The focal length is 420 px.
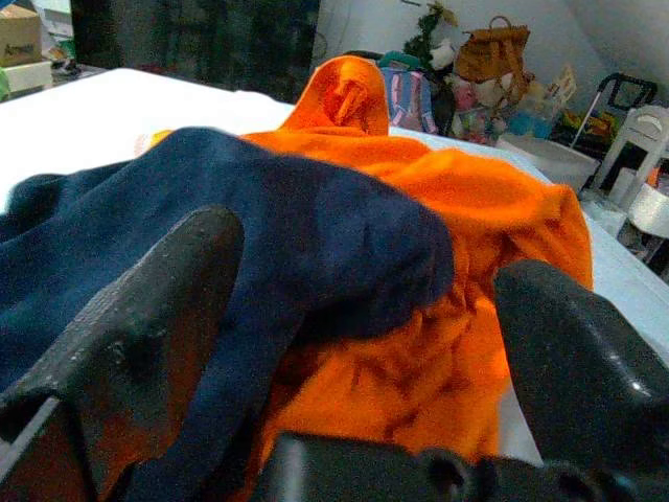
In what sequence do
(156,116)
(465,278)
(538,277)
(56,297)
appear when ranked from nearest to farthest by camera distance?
(538,277)
(56,297)
(465,278)
(156,116)

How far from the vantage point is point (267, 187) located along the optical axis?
15.0 centimetres

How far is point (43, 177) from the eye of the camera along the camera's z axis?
0.200 metres

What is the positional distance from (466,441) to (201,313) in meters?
0.130

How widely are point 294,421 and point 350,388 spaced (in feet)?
0.083

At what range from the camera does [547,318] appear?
3.21 inches

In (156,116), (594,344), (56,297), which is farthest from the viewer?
(156,116)

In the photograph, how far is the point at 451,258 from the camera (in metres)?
0.187

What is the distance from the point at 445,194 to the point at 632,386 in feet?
0.613

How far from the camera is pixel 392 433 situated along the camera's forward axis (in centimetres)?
16.0

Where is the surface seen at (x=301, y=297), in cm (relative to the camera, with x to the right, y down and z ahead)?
(-1.1, 1.5, 13.7)

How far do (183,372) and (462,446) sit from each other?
5.03 inches

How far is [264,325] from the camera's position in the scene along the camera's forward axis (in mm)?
128

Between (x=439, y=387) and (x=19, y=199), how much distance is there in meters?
0.200

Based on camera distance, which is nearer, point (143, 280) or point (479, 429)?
point (143, 280)

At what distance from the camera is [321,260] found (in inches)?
5.66

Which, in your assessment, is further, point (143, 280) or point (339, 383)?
point (339, 383)

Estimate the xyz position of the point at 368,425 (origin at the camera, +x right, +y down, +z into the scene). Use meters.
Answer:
(0.012, 0.063, 0.154)

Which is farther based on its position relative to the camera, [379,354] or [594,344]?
[379,354]

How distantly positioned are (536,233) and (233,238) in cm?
20.2

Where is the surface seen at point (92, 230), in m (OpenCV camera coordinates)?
(-0.089, -0.007, 0.158)

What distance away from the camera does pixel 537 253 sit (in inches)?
9.68

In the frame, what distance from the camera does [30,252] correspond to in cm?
15.3
